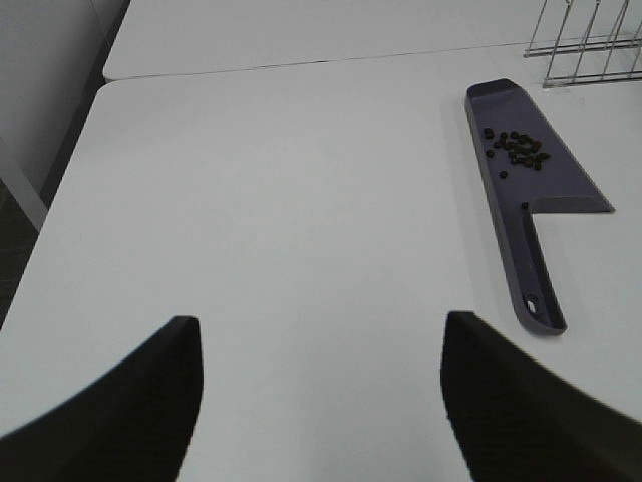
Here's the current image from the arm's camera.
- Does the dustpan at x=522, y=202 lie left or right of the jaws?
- right
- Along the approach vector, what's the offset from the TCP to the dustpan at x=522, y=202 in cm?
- 35 cm
